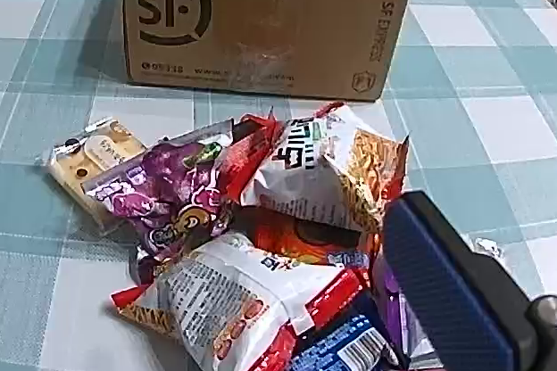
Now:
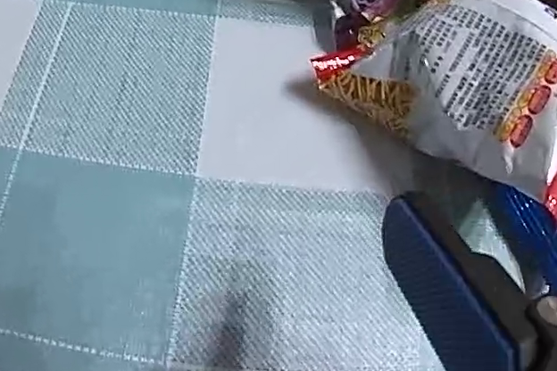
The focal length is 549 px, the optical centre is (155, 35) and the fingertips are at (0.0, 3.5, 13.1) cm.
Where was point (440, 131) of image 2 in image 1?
[186, 344]
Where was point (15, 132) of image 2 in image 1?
out of view
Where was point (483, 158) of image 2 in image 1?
[206, 364]
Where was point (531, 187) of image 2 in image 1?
out of view
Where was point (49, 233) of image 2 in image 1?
out of view
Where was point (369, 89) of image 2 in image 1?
[147, 315]
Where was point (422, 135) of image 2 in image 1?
[179, 344]
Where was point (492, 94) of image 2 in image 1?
[212, 324]
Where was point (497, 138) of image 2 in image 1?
[211, 353]
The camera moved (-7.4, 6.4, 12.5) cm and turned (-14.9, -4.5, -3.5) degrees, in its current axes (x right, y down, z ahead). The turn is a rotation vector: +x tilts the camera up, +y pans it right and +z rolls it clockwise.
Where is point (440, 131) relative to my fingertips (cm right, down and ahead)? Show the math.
Same point in image 1: (186, 344)
Lens distortion: too large to triangulate
Depth by eye: about 17.8 cm
Right of the camera: about 10.4 cm
Down from the camera: about 3.5 cm
From the fingertips = (right, down, depth) - fingertips = (10.4, 3.5, 17.8) - (0.0, 3.5, 13.1) = (10.4, 0.0, 4.7) cm
Between the fingers? no
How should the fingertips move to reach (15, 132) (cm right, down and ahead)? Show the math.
Same point in image 1: out of view, so can't triangulate
Depth by eye: about 23.1 cm
Right of the camera: about -6.1 cm
Down from the camera: about 4.2 cm
From the fingertips = (right, down, depth) - fingertips = (-6.1, 4.2, 23.1) - (0.0, 3.5, 13.1) = (-6.1, 0.7, 10.0) cm
Between the fingers? no
